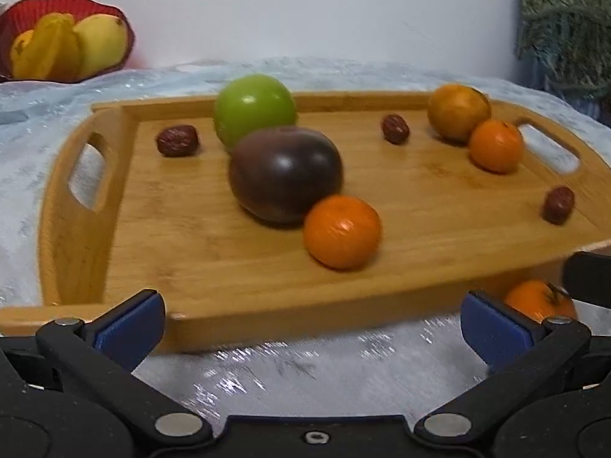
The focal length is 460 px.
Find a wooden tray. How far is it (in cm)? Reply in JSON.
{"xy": [166, 225], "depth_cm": 24.8}
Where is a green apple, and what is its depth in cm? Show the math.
Location: (251, 103)
Endpoints: (214, 122), (290, 92)
Size in the image = √((290 - 214)² + (122 - 92)²) = 82 px
True size ≈ 5.7 cm
Distance = focal length · true size / size in the image = 460 · 5.7 / 82 = 32.0 cm
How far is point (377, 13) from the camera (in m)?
0.77
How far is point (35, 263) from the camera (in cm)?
21.9
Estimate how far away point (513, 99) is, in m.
0.60
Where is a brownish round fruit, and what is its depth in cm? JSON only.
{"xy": [395, 128], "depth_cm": 35.7}
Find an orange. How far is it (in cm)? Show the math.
Location: (343, 230)
Endpoints: (303, 232), (381, 232)
Size in the image = 381 - 303 = 78 px
True size ≈ 3.8 cm
Distance = focal length · true size / size in the image = 460 · 3.8 / 78 = 22.4 cm
